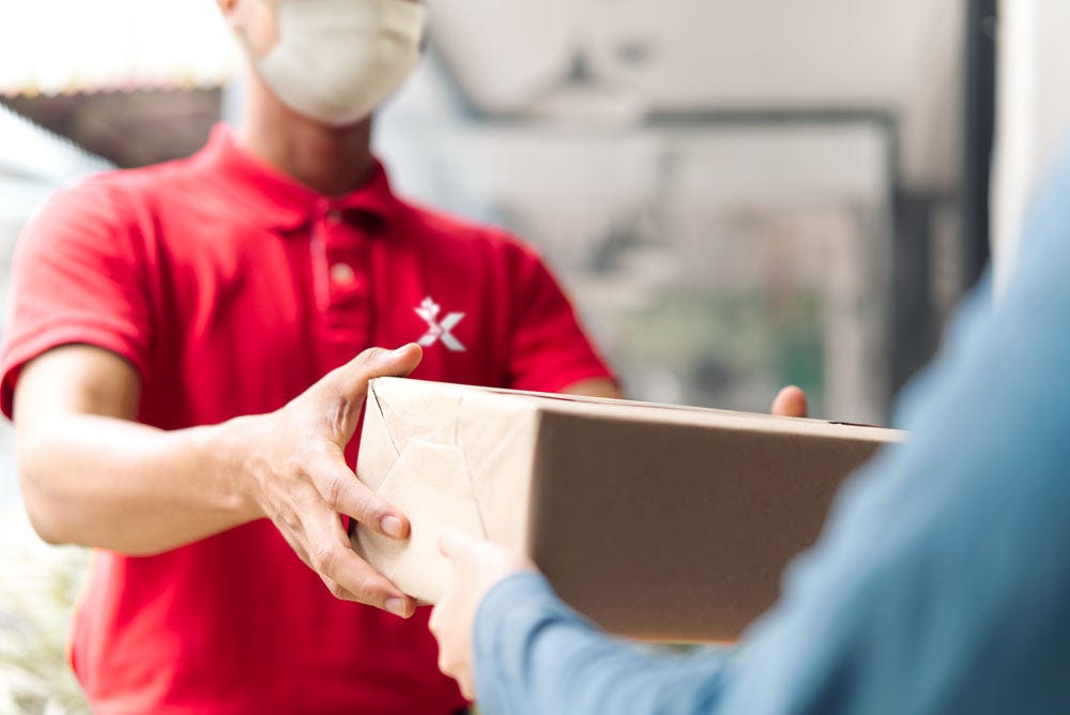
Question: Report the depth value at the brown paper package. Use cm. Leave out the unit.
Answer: 109.6

